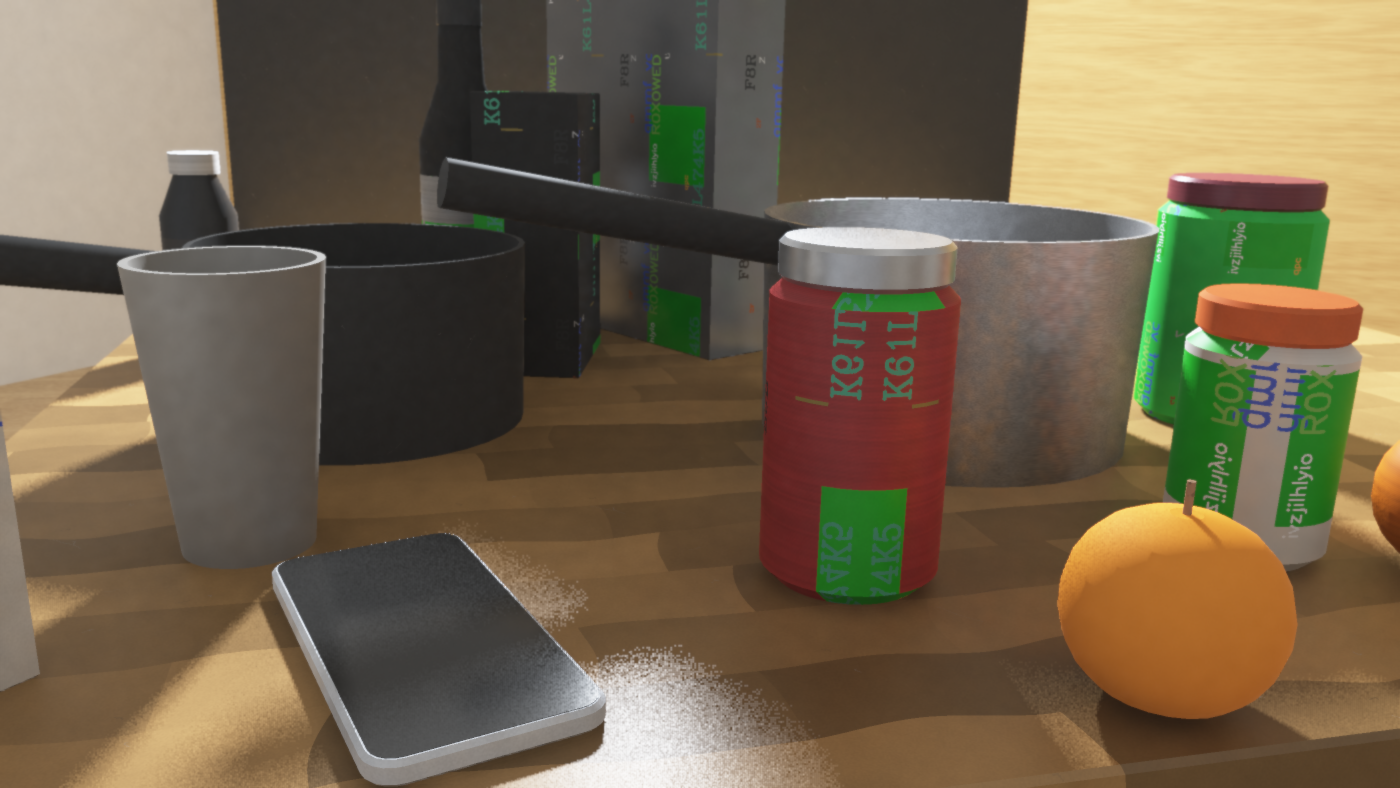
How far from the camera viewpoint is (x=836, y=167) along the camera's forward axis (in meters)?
1.426

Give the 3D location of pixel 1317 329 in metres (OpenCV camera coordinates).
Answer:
(0.225, -0.023, 0.404)

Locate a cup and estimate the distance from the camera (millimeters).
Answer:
(233, 394), 391 millimeters

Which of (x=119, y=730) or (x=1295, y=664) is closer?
(x=119, y=730)

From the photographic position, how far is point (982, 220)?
0.671m

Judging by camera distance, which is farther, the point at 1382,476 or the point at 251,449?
the point at 1382,476

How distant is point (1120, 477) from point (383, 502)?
346 millimetres

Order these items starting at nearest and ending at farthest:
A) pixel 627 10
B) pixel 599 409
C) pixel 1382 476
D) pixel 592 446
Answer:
pixel 1382 476 < pixel 592 446 < pixel 599 409 < pixel 627 10

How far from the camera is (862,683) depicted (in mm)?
344

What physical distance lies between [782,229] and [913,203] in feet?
0.557

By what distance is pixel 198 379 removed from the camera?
387mm

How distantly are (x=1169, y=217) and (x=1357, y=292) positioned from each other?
7.589 feet

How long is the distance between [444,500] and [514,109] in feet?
0.889

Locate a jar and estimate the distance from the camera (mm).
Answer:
(858,411), 372 mm

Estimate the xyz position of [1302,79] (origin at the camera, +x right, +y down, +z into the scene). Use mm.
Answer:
(1362, -711, 2509)

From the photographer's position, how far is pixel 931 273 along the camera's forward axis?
0.368 meters

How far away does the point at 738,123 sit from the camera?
720 mm

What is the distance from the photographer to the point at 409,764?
0.941 feet

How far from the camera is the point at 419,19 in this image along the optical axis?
1267 millimetres
